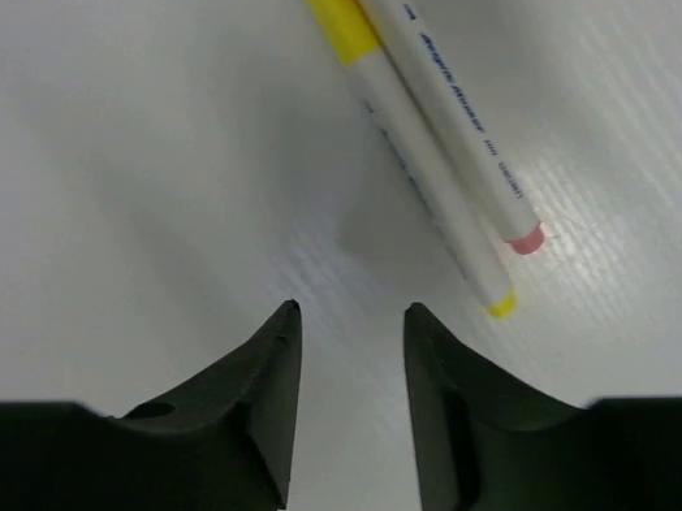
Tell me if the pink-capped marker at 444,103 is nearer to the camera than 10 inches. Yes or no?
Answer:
yes
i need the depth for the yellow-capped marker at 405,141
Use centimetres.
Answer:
15.6 centimetres
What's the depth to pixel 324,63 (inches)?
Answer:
6.1 inches
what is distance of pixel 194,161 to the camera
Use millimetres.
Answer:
175 millimetres
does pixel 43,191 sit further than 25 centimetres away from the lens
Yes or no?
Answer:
no
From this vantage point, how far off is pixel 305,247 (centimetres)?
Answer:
17.8 centimetres
